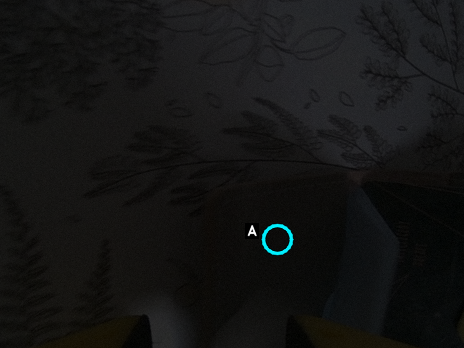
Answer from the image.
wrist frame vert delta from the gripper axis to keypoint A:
1.2 centimetres up
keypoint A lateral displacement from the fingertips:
1.9 centimetres right
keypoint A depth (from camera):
11.3 centimetres
